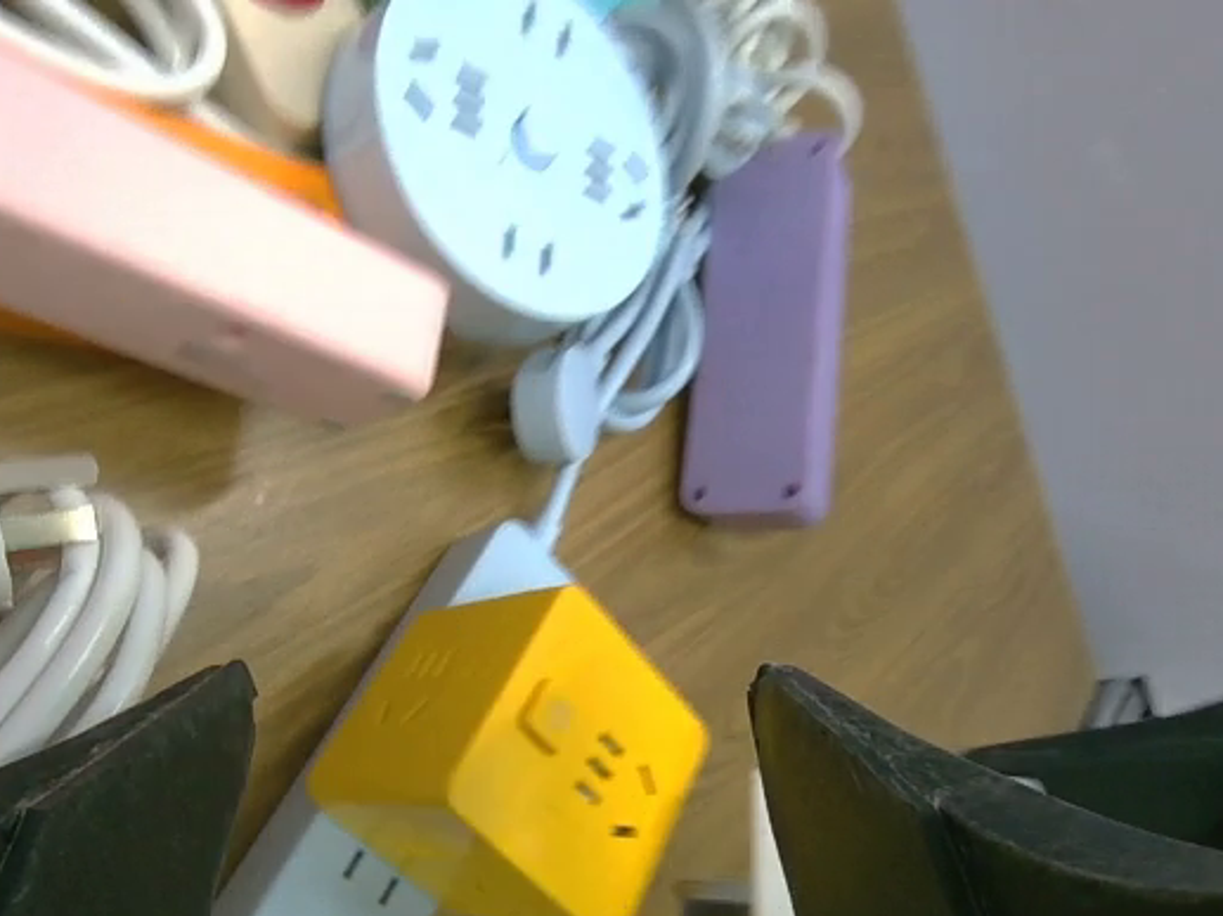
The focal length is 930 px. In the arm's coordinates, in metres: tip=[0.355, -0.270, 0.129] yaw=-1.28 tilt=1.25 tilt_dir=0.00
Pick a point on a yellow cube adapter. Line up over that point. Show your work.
Yellow cube adapter: at (514, 758)
Spot straight below the gripper: (218, 732)
Offset right in the picture: about 0.027 m
Offset up in the picture: about -0.009 m
Picture right, in the arm's axes = (cos(yaw), sin(yaw)) = (cos(-1.28), sin(-1.28)) = (0.287, -0.958)
Picture up, in the arm's axes = (-sin(yaw), cos(yaw)) = (0.958, 0.287)
Move = offset right * picture right + offset up * picture up = 0.027 * (0.287, -0.958) + (-0.009) * (0.958, 0.287) = (-0.001, -0.028) m
Target = tip + move = (0.355, -0.270) + (-0.001, -0.028) = (0.354, -0.298) m
Length of the move = sqrt((-0.001)^2 + (-0.028)^2) = 0.028 m
Lined up before the move (within 0.02 m)? 0.028 >= 0.02, so no
